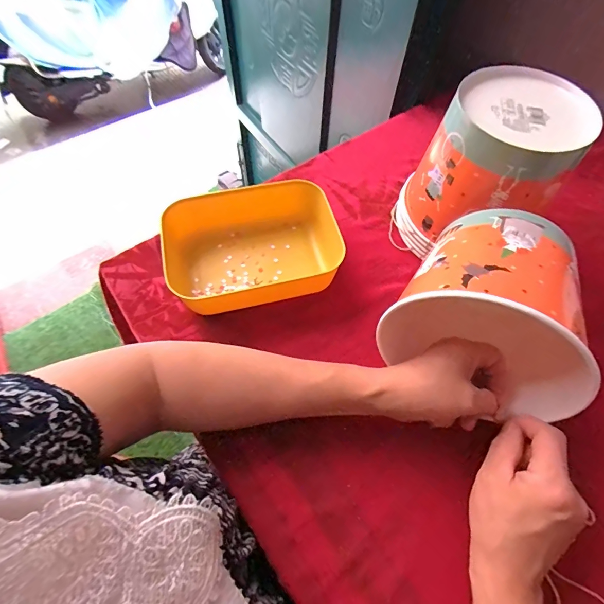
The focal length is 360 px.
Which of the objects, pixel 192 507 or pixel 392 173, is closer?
pixel 192 507

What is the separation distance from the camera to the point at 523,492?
0.855ft

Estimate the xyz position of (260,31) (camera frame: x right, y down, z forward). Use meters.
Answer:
(-0.112, -0.726, 0.953)

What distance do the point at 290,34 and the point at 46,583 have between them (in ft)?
3.15

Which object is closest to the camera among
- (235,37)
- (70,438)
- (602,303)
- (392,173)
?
(70,438)

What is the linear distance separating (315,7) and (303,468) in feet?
2.65

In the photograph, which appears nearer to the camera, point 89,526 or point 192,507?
point 89,526

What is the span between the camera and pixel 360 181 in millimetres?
522

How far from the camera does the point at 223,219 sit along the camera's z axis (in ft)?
1.45

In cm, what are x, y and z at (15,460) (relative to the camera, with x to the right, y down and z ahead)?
(-15.4, 8.5, 19.1)

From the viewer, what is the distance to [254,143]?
134.4cm

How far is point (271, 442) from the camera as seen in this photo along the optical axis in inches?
13.33

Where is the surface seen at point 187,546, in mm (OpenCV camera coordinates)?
(-71, 151, 220)

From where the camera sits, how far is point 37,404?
0.709 ft

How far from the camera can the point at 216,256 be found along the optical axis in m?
0.45

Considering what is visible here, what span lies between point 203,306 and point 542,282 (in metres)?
0.30

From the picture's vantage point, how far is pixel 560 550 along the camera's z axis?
0.26m

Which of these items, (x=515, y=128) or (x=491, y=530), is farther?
(x=515, y=128)

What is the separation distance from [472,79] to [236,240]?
31.2cm

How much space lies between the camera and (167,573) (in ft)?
0.67

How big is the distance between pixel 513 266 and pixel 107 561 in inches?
12.49

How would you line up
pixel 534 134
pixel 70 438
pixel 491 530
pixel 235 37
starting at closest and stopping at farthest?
1. pixel 70 438
2. pixel 491 530
3. pixel 534 134
4. pixel 235 37

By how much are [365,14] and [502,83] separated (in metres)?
0.42
